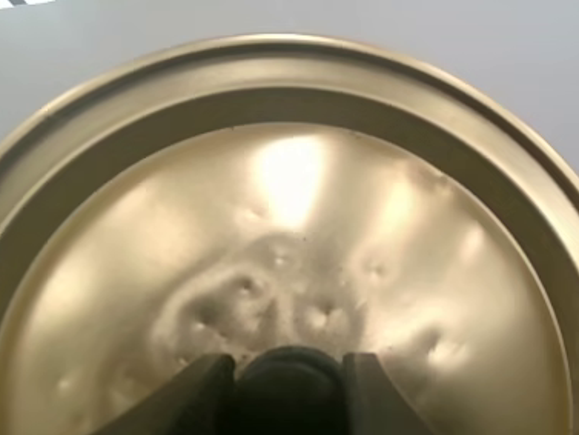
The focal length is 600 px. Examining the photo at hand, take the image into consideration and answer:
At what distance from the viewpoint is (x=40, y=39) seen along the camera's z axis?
43.6 centimetres

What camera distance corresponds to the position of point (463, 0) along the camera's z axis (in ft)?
1.46

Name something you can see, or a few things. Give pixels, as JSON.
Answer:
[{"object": "lid", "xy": [297, 234]}]

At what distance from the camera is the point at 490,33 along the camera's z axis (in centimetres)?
44.0

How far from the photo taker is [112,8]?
441 mm

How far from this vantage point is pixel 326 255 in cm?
16.0

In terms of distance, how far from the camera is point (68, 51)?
0.43 meters

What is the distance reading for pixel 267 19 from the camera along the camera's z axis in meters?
0.44

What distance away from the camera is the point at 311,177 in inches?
6.55
